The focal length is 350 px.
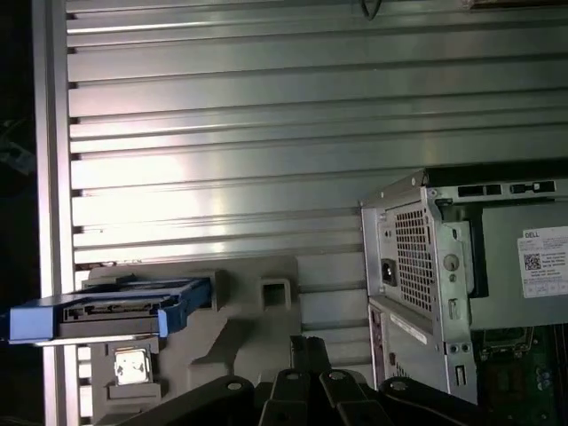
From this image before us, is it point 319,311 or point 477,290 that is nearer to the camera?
point 477,290

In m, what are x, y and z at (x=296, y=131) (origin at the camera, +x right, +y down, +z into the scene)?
(0.014, -0.094, 0.382)

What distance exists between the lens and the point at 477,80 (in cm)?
39.0

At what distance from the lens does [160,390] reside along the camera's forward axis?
345mm

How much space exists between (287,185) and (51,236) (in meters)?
0.259

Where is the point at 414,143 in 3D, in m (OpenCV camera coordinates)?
(0.143, -0.082, 0.384)

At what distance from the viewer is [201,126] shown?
0.381m

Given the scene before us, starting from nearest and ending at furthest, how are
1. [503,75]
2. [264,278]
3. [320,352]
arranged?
1. [320,352]
2. [264,278]
3. [503,75]

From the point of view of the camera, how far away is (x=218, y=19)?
38.9 cm

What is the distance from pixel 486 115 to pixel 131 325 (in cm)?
40.6

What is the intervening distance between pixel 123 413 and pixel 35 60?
1.265ft

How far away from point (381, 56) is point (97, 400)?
47.3 cm

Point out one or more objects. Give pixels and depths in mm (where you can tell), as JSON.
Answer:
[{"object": "grey moulded fixture block", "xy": [235, 343]}, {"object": "ribbed metal tabletop", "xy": [265, 133], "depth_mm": 382}, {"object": "flat grey-metal disk", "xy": [112, 310], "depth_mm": 218}]

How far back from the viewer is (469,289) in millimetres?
205

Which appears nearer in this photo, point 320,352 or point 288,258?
point 320,352

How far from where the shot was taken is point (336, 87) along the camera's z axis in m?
0.386

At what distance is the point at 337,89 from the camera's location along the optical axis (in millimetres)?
386

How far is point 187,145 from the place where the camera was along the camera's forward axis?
37.9 cm
